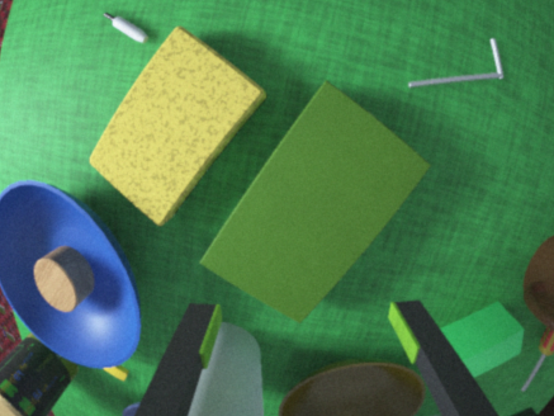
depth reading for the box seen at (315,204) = 0.165 m
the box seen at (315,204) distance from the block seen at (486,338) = 0.185 m
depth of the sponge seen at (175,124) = 0.163 m
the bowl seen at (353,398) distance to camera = 0.247 m
